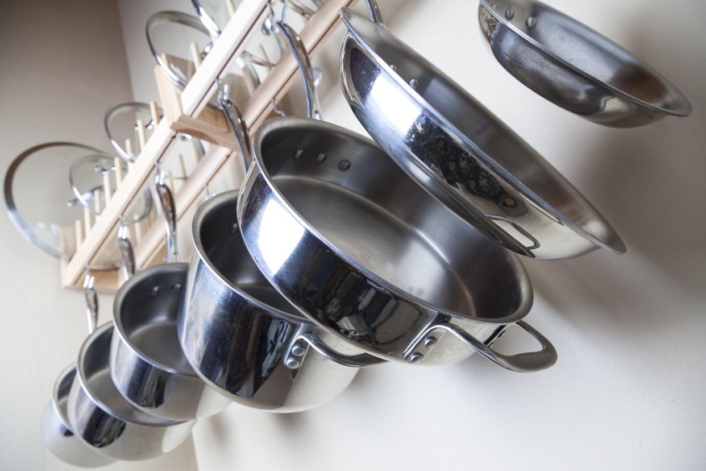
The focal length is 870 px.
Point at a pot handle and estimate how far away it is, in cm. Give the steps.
Pixel: (501, 359)
Edge pixels: (420, 336), (556, 357)
Size in the image = sqrt((556 - 420)**2 + (357 - 336)**2) = 138 px
Physical size ~ 10.6 cm
Distance from the camera = focal length * physical size / size in the image = 870 * 10.6 / 138 = 66.8 cm
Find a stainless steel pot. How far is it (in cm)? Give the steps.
Pixel: (376, 247)
Edge pixels: (254, 151), (539, 368)
Size in the image = sqrt((539 - 254)**2 + (368 - 151)**2) = 358 px
Physical size ~ 34.1 cm
Distance from the camera = focal length * physical size / size in the image = 870 * 34.1 / 358 = 82.9 cm
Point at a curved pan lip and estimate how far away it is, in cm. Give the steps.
Pixel: (469, 143)
Edge pixels: (340, 14), (623, 251)
Size in the image = sqrt((623 - 340)**2 + (251 - 14)**2) = 369 px
Physical size ~ 27.4 cm
Distance from the camera = focal length * physical size / size in the image = 870 * 27.4 / 369 = 64.6 cm
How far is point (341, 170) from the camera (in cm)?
93.0
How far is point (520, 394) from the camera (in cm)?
82.0
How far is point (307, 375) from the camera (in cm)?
83.3
